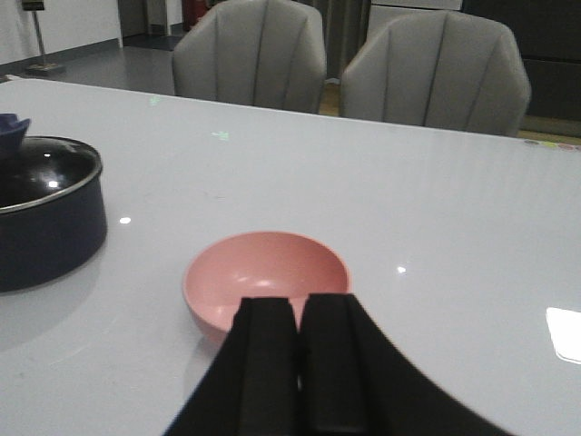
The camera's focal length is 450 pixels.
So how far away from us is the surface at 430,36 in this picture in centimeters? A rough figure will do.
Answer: 124 centimetres
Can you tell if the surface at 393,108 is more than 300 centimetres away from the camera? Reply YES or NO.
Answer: NO
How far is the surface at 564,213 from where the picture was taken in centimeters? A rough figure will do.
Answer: 60 centimetres
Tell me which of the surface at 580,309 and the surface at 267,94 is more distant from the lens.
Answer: the surface at 267,94
